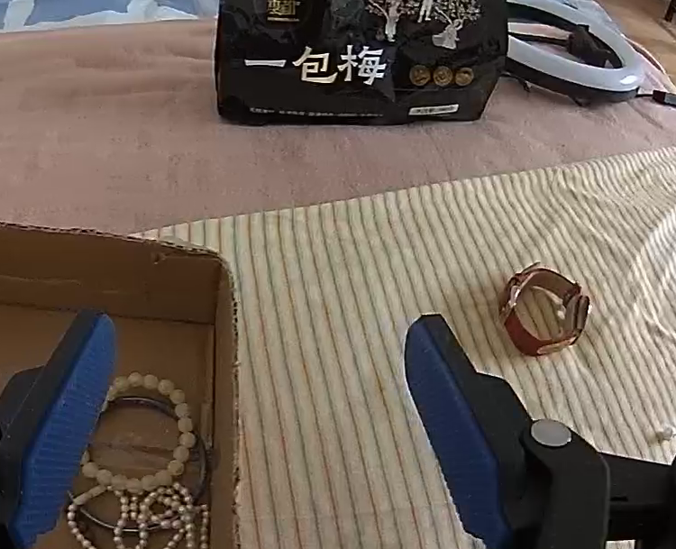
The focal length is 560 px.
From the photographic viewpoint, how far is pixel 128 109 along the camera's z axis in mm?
411

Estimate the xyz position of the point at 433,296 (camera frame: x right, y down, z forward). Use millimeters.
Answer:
(60, 14, 346)

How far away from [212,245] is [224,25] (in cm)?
16.0

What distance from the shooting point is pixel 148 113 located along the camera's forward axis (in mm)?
414

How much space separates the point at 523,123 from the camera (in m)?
0.488

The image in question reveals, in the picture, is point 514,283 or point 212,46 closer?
point 514,283

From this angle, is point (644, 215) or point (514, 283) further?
point (644, 215)

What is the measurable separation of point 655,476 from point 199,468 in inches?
8.63

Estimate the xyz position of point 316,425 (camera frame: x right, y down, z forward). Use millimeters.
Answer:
(-9, 79, 283)

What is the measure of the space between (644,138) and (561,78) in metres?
0.114

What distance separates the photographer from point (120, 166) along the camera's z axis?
37.2cm

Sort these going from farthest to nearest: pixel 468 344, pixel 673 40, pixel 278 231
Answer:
1. pixel 673 40
2. pixel 278 231
3. pixel 468 344

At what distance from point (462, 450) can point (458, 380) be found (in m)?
0.014

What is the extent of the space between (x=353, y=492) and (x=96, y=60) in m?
0.417

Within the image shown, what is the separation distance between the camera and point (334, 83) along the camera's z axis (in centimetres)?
41.0

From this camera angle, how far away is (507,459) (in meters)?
0.080

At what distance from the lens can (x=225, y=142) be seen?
405 millimetres

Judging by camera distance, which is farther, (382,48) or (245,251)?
(382,48)

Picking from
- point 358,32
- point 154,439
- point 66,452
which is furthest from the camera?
point 358,32

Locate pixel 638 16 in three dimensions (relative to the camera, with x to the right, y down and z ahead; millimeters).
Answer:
(1131, -859, 1646)

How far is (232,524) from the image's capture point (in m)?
0.191

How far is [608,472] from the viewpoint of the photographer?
0.243 feet

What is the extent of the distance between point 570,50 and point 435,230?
1.276 ft
